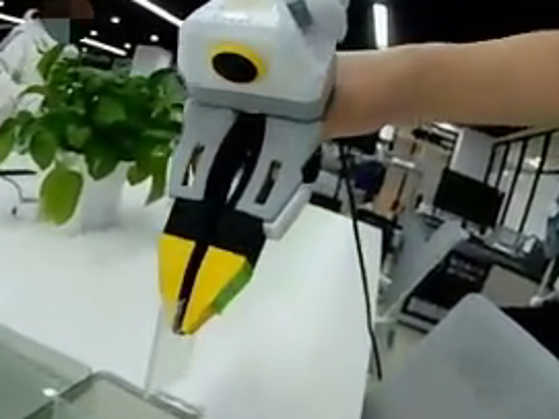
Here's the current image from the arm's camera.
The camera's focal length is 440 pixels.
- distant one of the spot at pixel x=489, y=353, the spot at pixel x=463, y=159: the spot at pixel x=463, y=159
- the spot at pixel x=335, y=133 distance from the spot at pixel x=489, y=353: 219 mm
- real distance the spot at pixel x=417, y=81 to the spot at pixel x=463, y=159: 6122 mm
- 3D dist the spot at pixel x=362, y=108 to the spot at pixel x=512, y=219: 5518 mm
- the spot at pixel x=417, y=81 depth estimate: 281 mm
